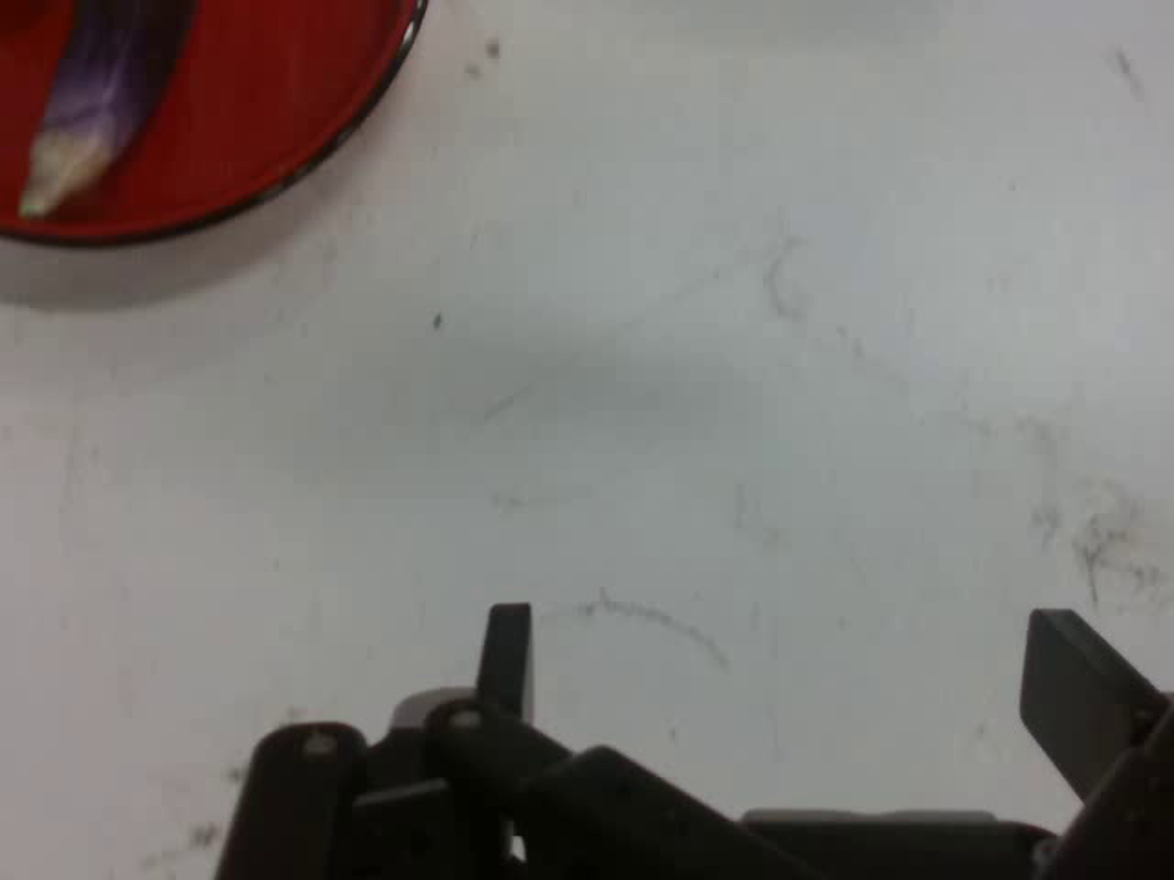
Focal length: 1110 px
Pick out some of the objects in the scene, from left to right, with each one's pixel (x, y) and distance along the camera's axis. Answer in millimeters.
- purple eggplant: [112, 74], 420 mm
- red plate: [261, 92], 440 mm

